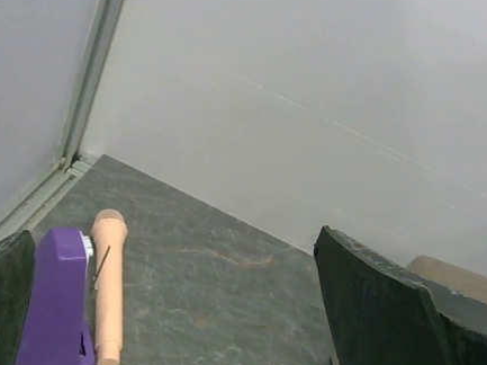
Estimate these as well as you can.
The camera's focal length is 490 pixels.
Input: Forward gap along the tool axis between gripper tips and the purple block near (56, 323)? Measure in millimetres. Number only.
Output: 94
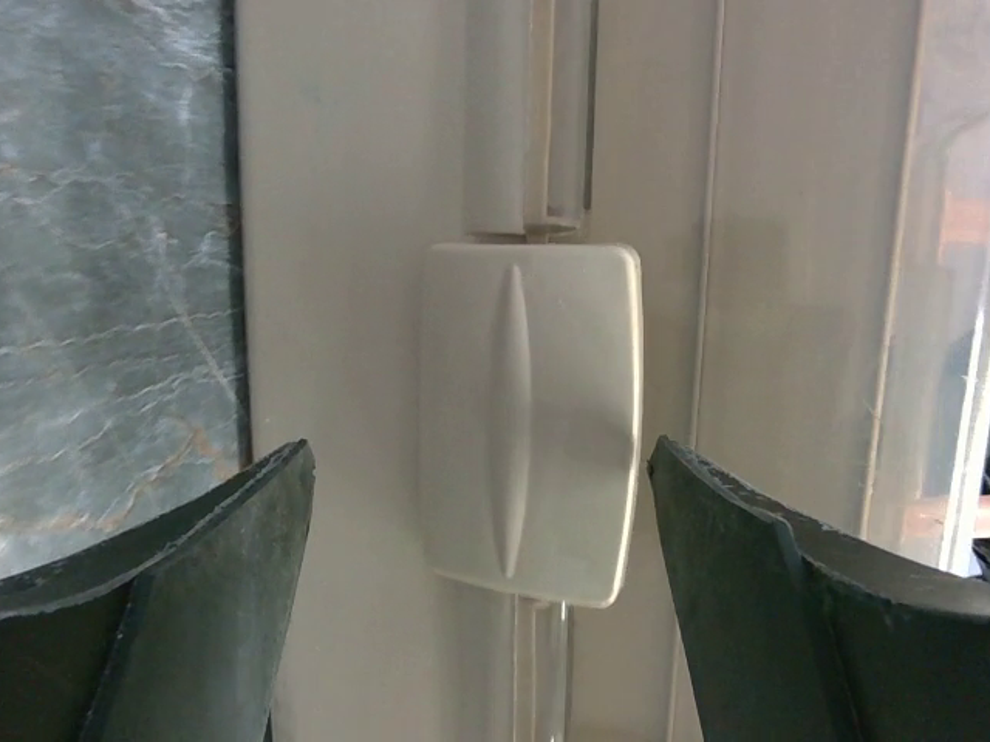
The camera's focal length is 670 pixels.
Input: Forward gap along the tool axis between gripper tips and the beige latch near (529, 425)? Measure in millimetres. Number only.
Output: 11
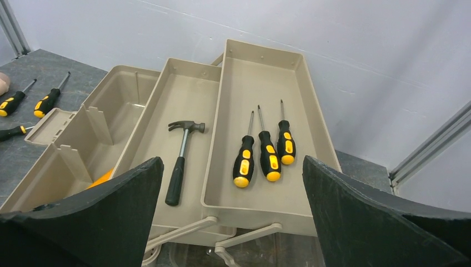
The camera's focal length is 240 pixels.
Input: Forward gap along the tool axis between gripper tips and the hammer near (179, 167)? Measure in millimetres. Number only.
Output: 113
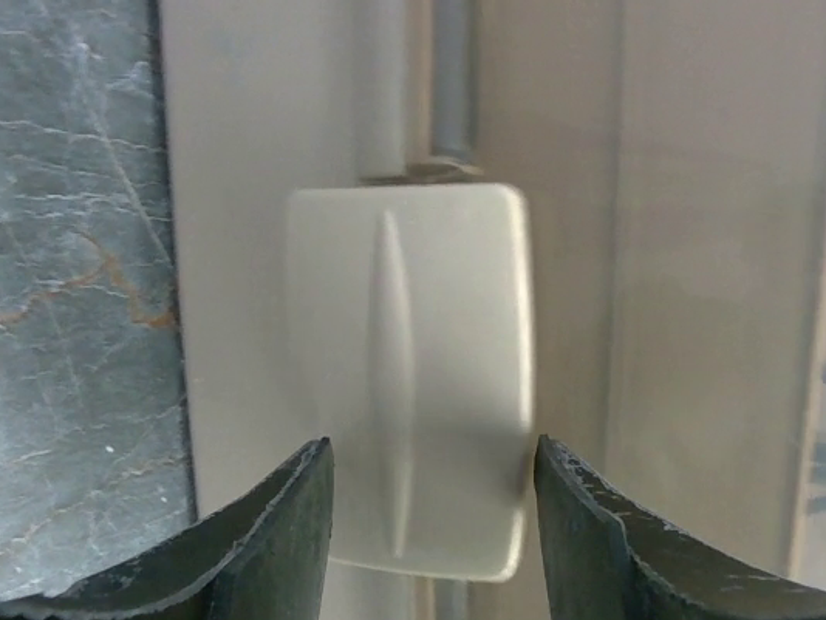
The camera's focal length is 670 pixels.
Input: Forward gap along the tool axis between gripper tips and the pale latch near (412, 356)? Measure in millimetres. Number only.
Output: 15
